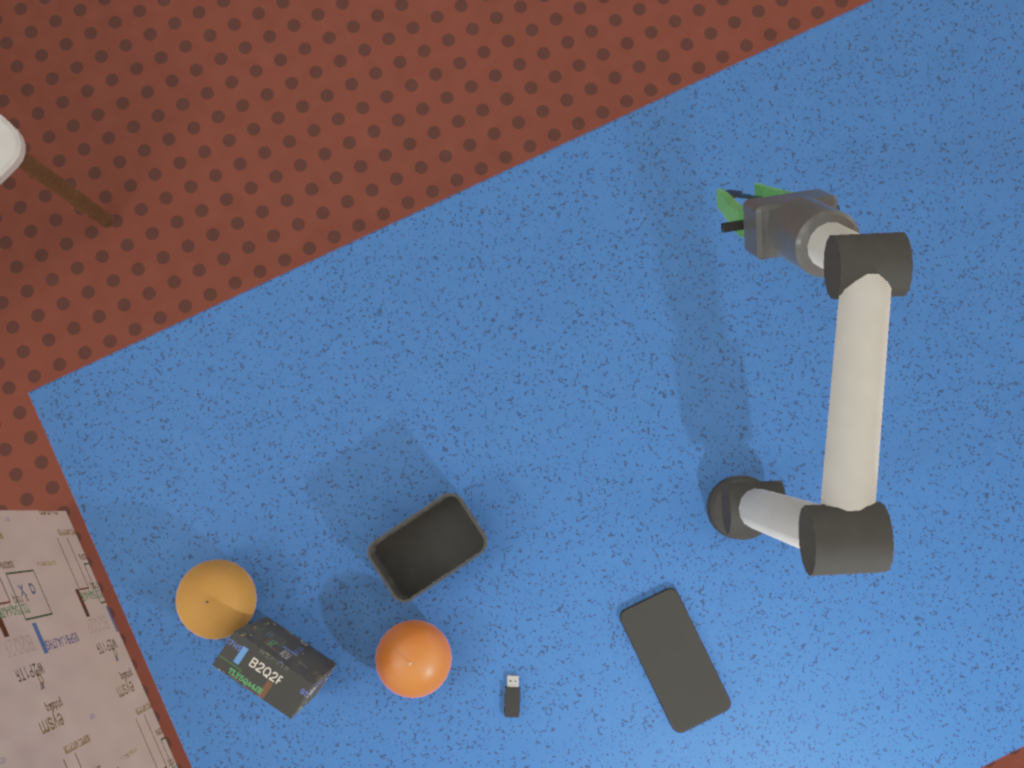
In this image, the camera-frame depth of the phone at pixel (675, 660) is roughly 1.30 m.
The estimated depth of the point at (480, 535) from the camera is 1.32 m.
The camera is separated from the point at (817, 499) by 1.33 m.
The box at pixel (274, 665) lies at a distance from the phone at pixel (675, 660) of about 0.43 m.
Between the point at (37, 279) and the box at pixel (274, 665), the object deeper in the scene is the point at (37, 279).
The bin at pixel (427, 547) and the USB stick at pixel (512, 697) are 0.18 m apart.
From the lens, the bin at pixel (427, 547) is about 1.32 m away.
